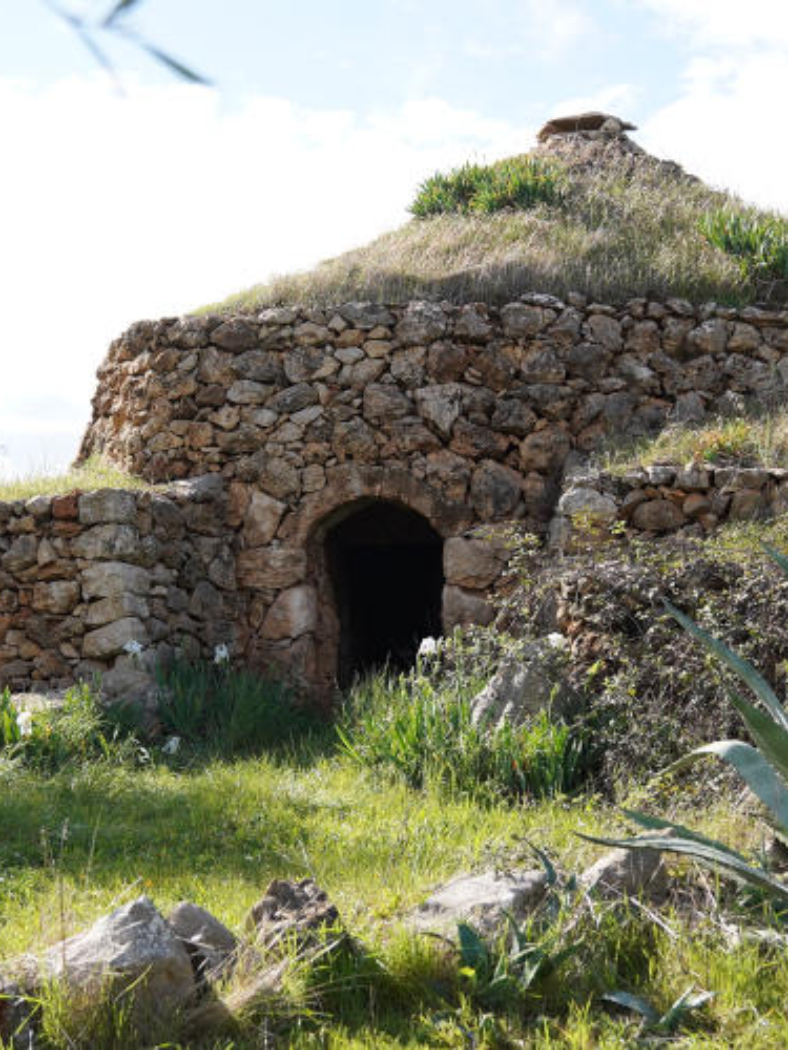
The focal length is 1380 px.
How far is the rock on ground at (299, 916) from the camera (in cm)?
387.5
